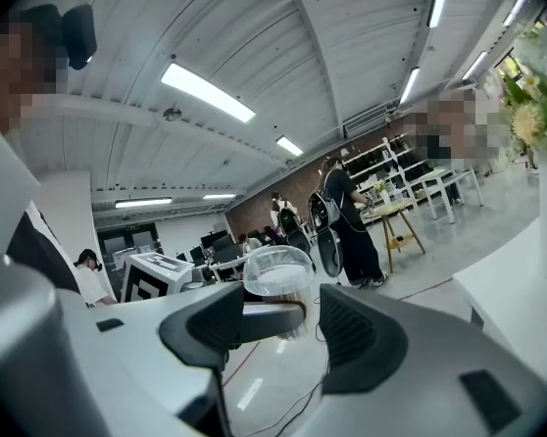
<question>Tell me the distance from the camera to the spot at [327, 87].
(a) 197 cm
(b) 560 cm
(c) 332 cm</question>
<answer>(a) 197 cm</answer>
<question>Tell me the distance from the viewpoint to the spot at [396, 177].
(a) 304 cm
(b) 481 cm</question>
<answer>(a) 304 cm</answer>
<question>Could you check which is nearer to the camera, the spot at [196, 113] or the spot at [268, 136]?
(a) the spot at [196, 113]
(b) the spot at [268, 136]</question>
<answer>(a) the spot at [196, 113]</answer>
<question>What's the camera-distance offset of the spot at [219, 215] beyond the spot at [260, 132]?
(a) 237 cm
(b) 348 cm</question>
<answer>(a) 237 cm</answer>
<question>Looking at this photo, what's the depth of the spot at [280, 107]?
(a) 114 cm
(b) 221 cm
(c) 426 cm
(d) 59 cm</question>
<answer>(b) 221 cm</answer>
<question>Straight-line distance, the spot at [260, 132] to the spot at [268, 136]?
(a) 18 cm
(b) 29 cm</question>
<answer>(b) 29 cm</answer>
